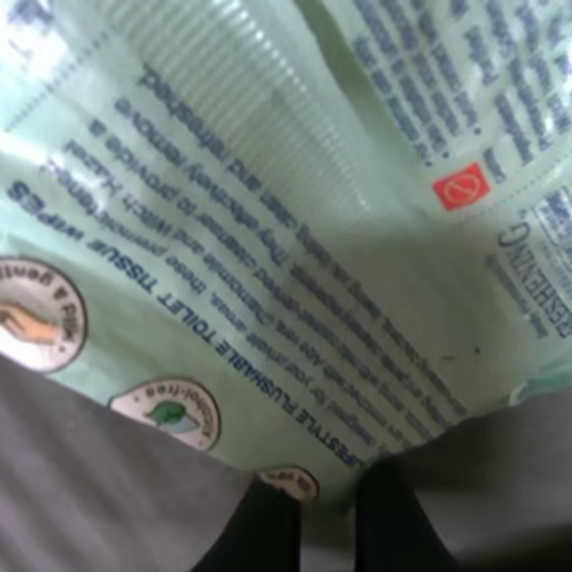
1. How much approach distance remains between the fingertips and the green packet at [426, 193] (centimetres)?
0.5 cm
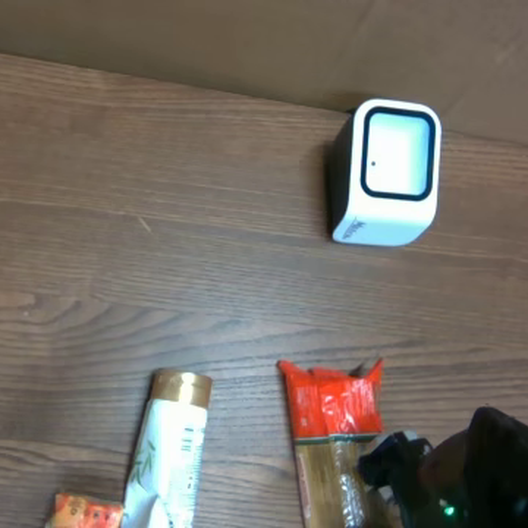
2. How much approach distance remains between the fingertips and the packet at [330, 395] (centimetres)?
26.7 cm
